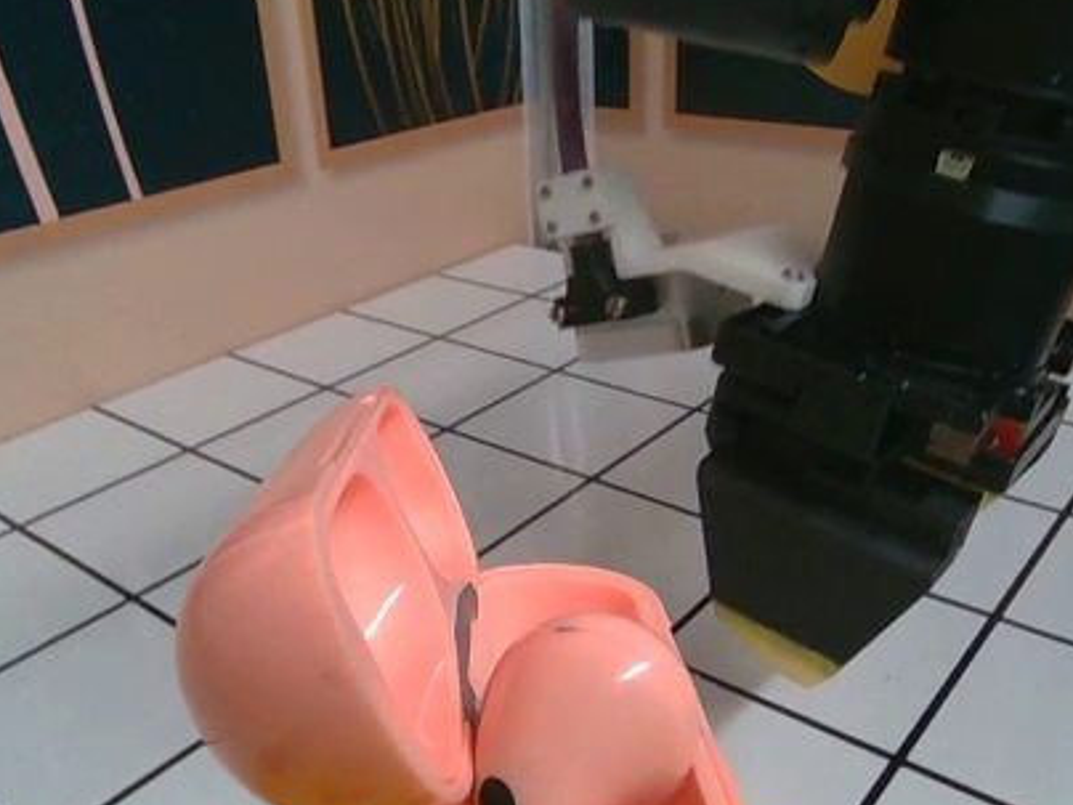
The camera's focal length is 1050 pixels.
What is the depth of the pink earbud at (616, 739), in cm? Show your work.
Physical size ≈ 1.4 cm
Endpoints: (476, 739), (697, 739)
Size in the image = 697 - 476 = 221 px
Depth = focal length · physical size / size in the image = 1050 · 1.4 / 221 = 6.7 cm
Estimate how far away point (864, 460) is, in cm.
23.3
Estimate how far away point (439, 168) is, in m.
0.804
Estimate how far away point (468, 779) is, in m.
0.066
